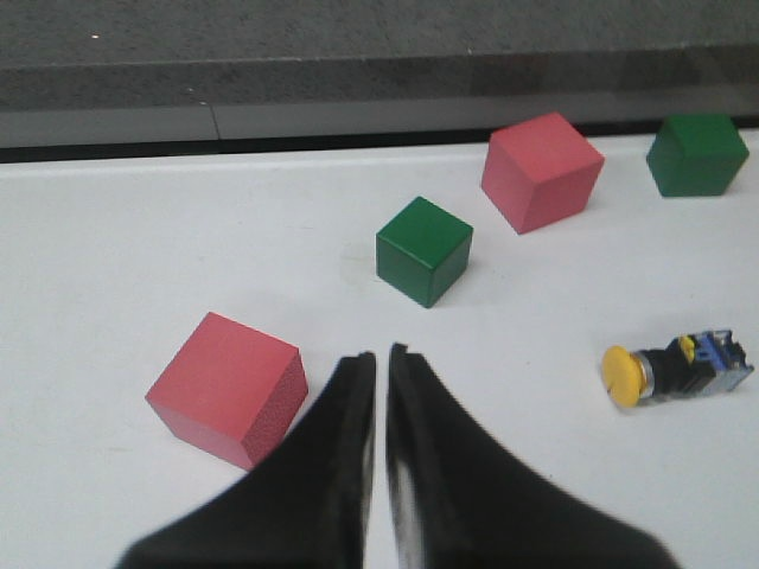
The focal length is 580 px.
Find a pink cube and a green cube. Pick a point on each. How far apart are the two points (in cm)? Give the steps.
Pink cube: pixel (541, 165), depth ≈ 41.9 cm
Green cube: pixel (422, 245), depth ≈ 38.9 cm
Difference across the image ≈ 10.5 cm
Depth difference = 41.9 − 38.9 = 3.0 cm
Distance = √(difference across the image² + depth difference²) = √(10.5² + 3.0²) = 10.9 cm
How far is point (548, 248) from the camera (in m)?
0.45
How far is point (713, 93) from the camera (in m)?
0.48
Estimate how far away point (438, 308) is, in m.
0.42
